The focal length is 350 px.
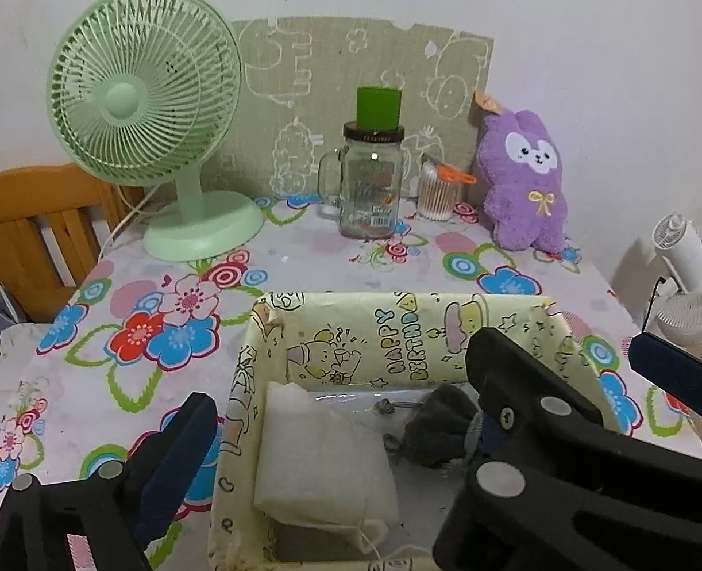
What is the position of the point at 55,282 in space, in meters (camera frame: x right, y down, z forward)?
(-0.683, -0.015, 0.606)

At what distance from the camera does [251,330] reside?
181mm

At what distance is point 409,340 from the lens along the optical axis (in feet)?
0.734

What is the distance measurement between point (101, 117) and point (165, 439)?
1.027ft

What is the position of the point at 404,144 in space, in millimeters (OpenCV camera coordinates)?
(83, -219, 515)

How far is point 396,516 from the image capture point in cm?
16.3

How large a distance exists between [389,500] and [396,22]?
542 millimetres

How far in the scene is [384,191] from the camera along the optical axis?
0.411m

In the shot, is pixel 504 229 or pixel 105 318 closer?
pixel 105 318

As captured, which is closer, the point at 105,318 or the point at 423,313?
the point at 423,313

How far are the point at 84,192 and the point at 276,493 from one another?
60.6 centimetres

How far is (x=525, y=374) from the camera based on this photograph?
0.261ft

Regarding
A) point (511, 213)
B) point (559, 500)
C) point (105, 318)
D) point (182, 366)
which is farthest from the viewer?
point (511, 213)

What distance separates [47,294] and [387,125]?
826mm

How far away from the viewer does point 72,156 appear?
279mm

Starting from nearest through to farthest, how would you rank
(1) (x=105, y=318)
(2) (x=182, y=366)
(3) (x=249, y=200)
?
(2) (x=182, y=366) → (1) (x=105, y=318) → (3) (x=249, y=200)

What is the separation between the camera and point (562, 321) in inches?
7.82

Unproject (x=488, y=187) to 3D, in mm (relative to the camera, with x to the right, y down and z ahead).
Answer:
(208, -151, 496)

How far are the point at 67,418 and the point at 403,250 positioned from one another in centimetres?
41.2

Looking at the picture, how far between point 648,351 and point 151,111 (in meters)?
0.389

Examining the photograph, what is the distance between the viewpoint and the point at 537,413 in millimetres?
61

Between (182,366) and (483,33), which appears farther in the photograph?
(483,33)

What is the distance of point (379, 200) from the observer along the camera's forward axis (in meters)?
0.414
